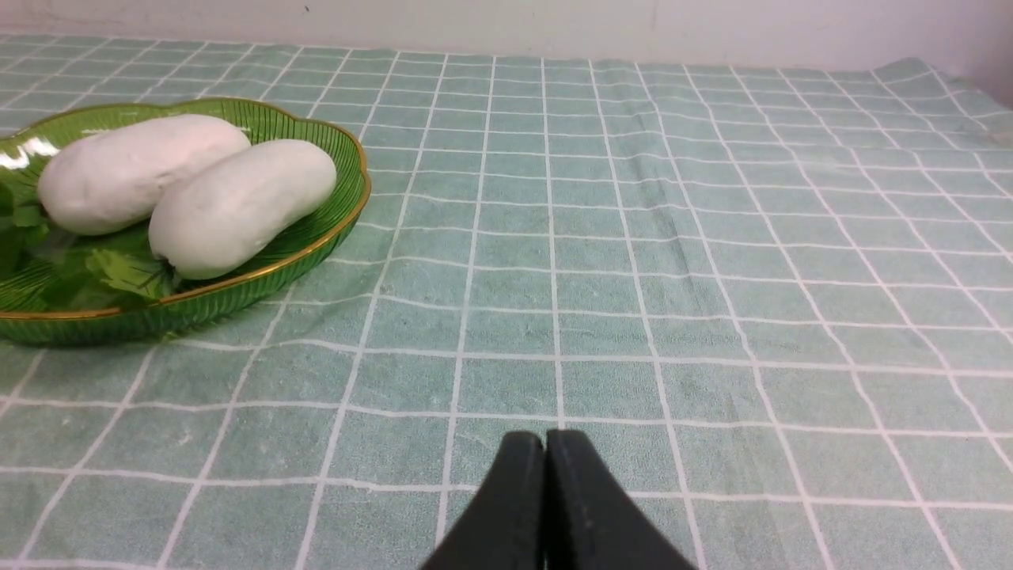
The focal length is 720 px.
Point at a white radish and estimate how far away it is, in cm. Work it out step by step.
Location: (219, 216)
Edge pixels: (155, 255), (330, 157)
Apparent size = √((330 - 155)² + (255 - 157)²) = 201 px
Real size ≈ 10.8 cm
Distance = focal length · real size / apparent size = 720 · 10.8 / 201 = 38.7 cm
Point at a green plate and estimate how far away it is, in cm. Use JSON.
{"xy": [199, 302], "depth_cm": 32.1}
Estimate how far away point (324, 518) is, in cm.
27.2
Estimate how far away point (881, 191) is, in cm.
51.5
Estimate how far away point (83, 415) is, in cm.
30.9
